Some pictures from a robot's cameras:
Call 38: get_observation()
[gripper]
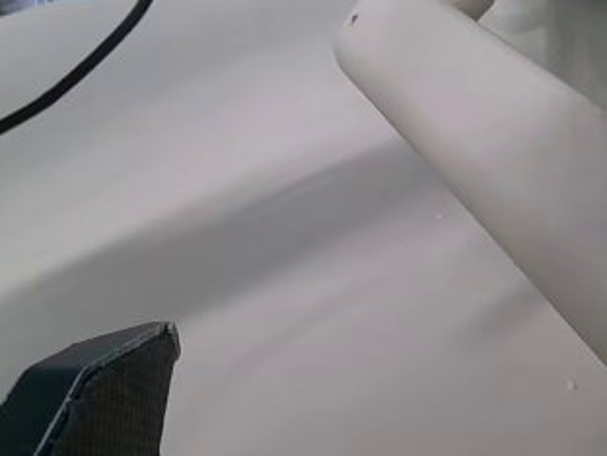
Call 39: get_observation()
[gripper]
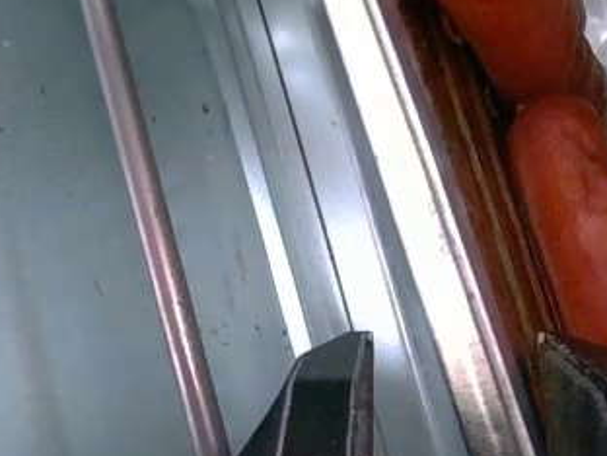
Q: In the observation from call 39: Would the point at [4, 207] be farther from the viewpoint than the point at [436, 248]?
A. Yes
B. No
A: A. Yes
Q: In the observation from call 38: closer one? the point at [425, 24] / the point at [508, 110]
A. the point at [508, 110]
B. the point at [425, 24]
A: A. the point at [508, 110]
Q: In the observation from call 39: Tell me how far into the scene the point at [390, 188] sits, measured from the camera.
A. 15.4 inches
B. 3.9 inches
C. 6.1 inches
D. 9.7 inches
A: B. 3.9 inches
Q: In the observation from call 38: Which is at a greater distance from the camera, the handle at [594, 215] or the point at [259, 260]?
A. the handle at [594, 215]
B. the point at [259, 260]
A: B. the point at [259, 260]
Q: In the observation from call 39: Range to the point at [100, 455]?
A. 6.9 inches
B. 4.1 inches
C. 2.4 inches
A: A. 6.9 inches
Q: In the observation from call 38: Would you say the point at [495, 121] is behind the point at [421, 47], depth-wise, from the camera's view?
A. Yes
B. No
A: B. No
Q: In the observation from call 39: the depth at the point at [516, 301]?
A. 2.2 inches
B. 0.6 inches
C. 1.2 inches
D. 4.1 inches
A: D. 4.1 inches
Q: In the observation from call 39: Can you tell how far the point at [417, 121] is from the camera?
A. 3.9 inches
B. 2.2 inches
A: A. 3.9 inches
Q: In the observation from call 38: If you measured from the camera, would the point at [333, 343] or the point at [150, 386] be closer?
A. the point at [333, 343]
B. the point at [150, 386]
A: B. the point at [150, 386]
